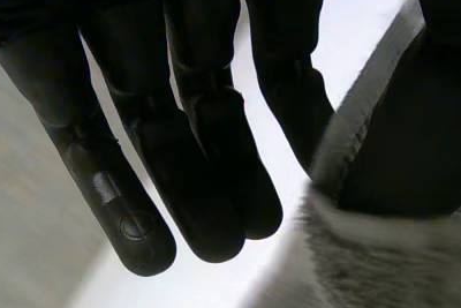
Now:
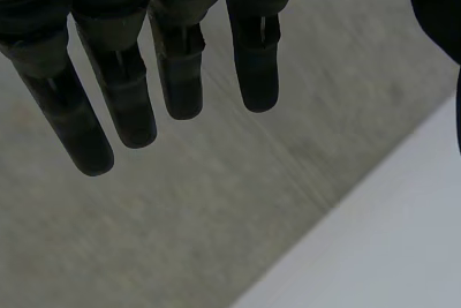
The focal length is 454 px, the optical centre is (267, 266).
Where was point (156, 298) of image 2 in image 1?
[57, 203]
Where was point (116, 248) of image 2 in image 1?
out of view
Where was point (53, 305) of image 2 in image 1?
out of view
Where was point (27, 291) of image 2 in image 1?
out of view
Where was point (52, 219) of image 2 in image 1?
out of view
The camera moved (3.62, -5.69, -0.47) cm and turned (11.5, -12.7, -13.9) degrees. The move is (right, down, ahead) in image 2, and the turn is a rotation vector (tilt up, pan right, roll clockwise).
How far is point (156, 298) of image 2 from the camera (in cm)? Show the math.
Same point in image 1: (57, 203)
Lens distortion: small
Without the rotation = (57, 203) rotated by (-11.5, 12.7, 13.9) degrees = (180, 262)
Shift in y = 262 − 298 = -36 px
Pixels from centre = 262 − 266 = -4 px
Depth = (focal length × move down − pixels from centre × move ahead) / shift = (454 × (-5.69) − (-4) × (-0.47)) / (-36) = (-2583.26 − 1.88) / (-36) = -2585.14 / (-36) = 71.8 cm
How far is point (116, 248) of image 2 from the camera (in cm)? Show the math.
Same point in image 1: out of view, so can't triangulate
Depth ≈ 68.3 cm
